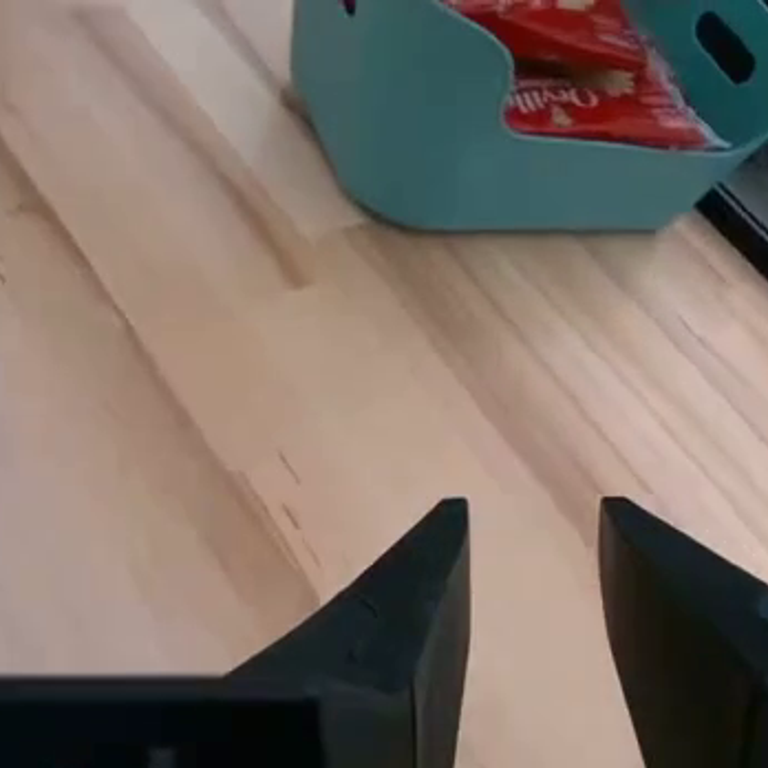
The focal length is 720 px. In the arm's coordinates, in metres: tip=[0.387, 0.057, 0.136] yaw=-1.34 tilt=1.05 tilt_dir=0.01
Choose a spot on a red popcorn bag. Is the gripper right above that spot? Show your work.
Red popcorn bag: at (563, 32)
Spot straight below the gripper: (332, 734)
Error right in the image ≈ 0.054 m
Error up in the image ≈ 0.300 m
Image right, in the arm's axes = (cos(yaw), sin(yaw)) = (cos(-1.34), sin(-1.34)) = (0.229, -0.973)
Image up, in the arm's axes = (-sin(yaw), cos(yaw)) = (0.973, 0.229)
Move = error right × image right + error up × image up = 0.054 × (0.229, -0.973) + 0.300 × (0.973, 0.229) = (0.304, 0.016) m
New position = tip + move = (0.387, 0.057) + (0.304, 0.016) = (0.691, 0.073) m
Distance to move = √(0.304² + 0.016²) = 0.304 m
Lined up (within 0.02 m)? 0.304 ≥ 0.02, so no
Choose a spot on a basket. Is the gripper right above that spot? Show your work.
Basket: at (402, 73)
Spot straight below the gripper: (332, 734)
Error right in the image ≈ -0.019 m (measured in the arm's xy plane; from this camera angle, the point appears right of the landing spot)
Error up in the image ≈ 0.235 m
Image right, in the arm's axes = (cos(yaw), sin(yaw)) = (cos(-1.34), sin(-1.34)) = (0.229, -0.973)
Image up, in the arm's axes = (-sin(yaw), cos(yaw)) = (0.973, 0.229)
Move = error right × image right + error up × image up = -0.019 × (0.229, -0.973) + 0.235 × (0.973, 0.229) = (0.224, 0.072) m
New position = tip + move = (0.387, 0.057) + (0.224, 0.072) = (0.611, 0.129) m
Distance to move = √(0.224² + 0.072²) = 0.235 m
Lined up (within 0.02 m)? 0.235 ≥ 0.02, so no
